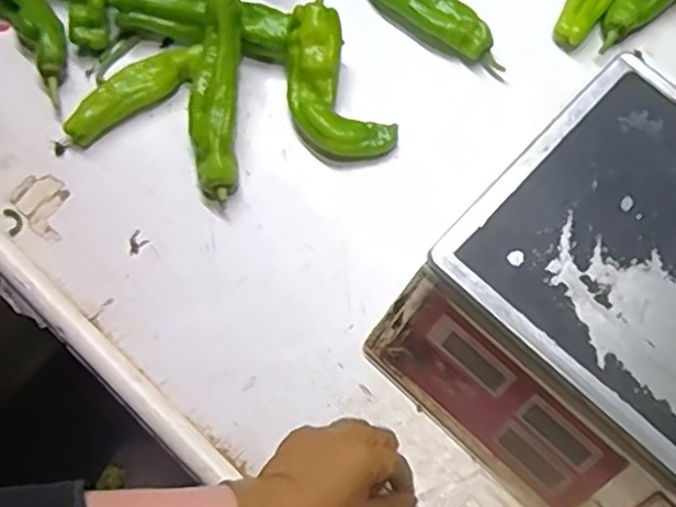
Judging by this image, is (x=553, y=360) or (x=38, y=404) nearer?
(x=553, y=360)

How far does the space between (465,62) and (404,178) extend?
0.129 metres

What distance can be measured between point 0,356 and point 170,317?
0.787ft

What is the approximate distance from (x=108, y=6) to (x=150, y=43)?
4.8cm

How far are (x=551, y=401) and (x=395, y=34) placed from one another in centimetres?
37.4

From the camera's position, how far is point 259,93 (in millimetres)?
651

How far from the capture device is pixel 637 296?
0.467 meters

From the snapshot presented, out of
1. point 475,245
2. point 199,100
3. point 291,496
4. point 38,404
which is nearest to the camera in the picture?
point 291,496

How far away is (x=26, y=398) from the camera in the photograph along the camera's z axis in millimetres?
1022

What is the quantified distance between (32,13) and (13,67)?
5.3 centimetres

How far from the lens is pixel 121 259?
604 millimetres

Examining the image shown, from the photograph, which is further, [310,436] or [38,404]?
[38,404]

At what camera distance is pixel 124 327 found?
589mm

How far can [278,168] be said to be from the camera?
628 millimetres

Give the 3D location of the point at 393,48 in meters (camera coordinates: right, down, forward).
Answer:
(0.053, -0.193, 0.659)

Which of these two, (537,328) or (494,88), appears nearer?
(537,328)

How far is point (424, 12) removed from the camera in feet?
2.094

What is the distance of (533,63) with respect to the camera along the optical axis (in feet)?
2.123

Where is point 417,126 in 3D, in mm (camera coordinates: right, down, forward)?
(74, -117, 639)

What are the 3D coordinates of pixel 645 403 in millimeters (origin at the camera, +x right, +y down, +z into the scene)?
(205, 100, 443)

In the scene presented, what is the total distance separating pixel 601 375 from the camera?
1.483 ft

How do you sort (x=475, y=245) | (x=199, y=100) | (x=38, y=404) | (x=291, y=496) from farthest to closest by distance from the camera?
(x=38, y=404) > (x=199, y=100) > (x=475, y=245) > (x=291, y=496)

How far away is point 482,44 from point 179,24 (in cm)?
27.5
